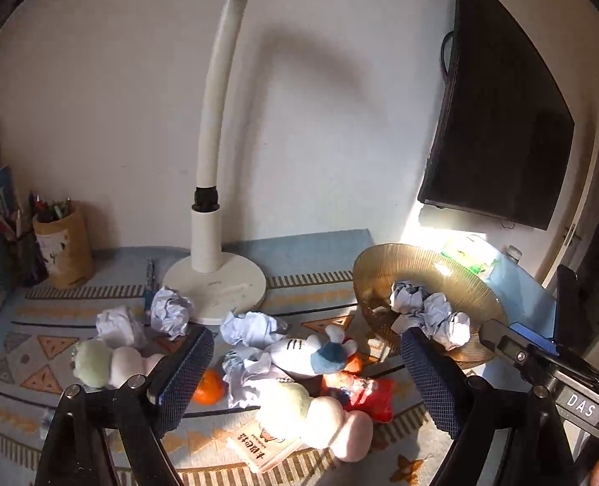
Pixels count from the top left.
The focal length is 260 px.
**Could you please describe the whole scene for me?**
A gripper with two dark textured fingers is held over a table covered with a patterned cloth. Soft toys, crumpled white paper, an orange item and a few packets lie on the cloth, near a translucent amber bowl with more crumpled paper in it. Behind them are a white stand with a tall neck, a pen holder and a dark screen mounted on the wall.

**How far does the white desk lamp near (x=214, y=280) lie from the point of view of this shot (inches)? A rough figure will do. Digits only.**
14

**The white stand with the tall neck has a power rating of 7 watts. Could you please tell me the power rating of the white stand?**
7 watts

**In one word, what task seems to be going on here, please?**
Tidying

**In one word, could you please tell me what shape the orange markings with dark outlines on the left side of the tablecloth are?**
Triangles

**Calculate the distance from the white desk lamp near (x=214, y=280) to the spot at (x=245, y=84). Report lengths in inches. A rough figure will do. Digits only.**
12

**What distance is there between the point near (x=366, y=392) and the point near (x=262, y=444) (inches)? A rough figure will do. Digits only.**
5

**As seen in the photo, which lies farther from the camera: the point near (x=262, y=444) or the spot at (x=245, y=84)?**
spot at (x=245, y=84)

